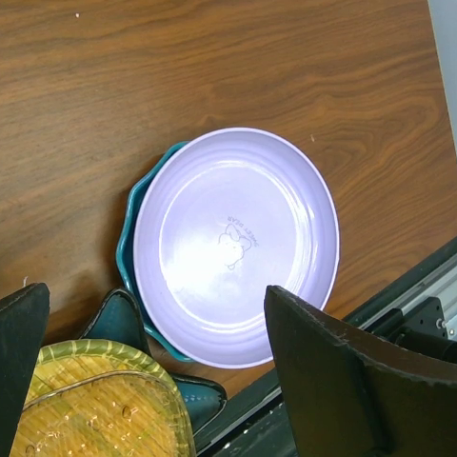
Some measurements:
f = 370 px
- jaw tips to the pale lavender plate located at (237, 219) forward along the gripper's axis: 14.7 centimeters
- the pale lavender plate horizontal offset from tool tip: right by 6.3 centimeters
